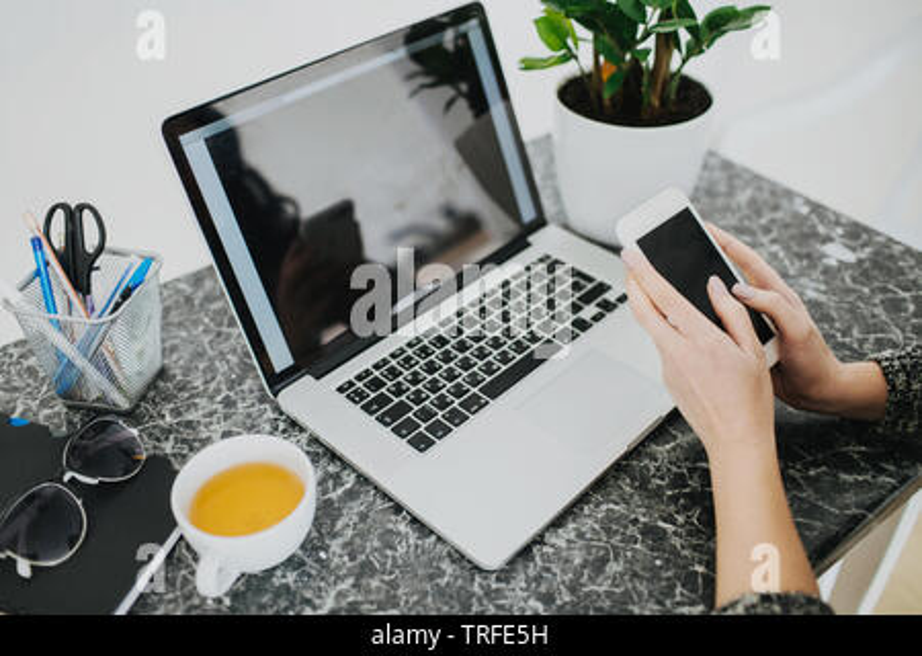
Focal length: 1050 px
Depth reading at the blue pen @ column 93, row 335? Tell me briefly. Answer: 75.5 cm from the camera.
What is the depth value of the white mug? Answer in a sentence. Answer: The depth is 66.9 cm.
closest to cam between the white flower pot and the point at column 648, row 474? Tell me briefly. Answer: Looks like the point at column 648, row 474.
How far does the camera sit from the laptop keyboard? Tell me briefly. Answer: Estimated at 82.9 cm.
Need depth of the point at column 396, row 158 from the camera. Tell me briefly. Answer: About 85.0 cm.
